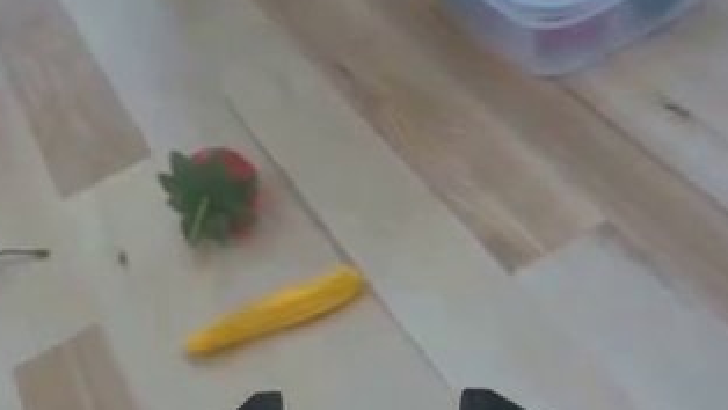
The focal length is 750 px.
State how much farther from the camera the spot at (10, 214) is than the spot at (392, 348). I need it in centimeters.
6.8
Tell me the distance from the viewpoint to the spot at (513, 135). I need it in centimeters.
32.3
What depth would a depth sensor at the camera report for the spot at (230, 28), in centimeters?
40.0
